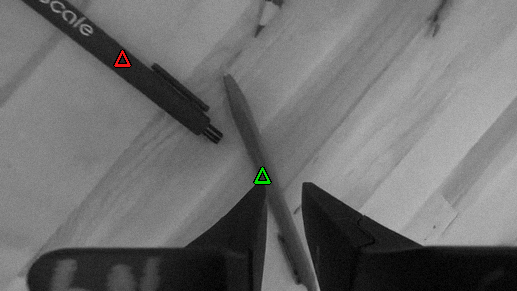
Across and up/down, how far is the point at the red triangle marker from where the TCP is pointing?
64 mm left, then 52 mm up
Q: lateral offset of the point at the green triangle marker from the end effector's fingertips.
9 mm left
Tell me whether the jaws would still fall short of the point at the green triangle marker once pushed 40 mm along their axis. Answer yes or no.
no
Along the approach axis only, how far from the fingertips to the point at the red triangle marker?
11 mm
